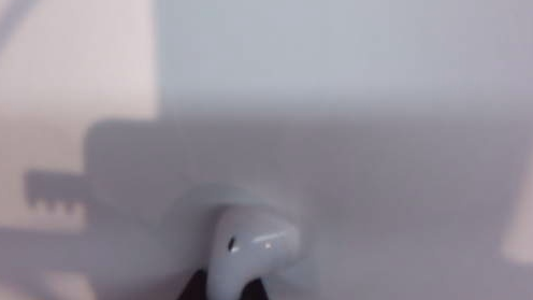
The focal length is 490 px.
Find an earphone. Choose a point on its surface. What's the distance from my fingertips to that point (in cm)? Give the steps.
Where the fingertips would meet: at (229, 292), depth ≈ 9.6 cm
Earphone: at (246, 247), depth ≈ 9.0 cm
Forward = object depth - fingertip depth = 9.0 - 9.6 = -0.6 cm
Right of the fingertips ≈ 0.4 cm
Down from the fingertips ≈ -1.0 cm
Total distance = sqrt(forward^2 + right^2 + down^2) = sqrt((-0.6)^2 + 0.4^2 + (-1.0)^2) = 1.2 cm
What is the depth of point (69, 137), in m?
0.10
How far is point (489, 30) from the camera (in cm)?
8.8
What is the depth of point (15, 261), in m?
0.11
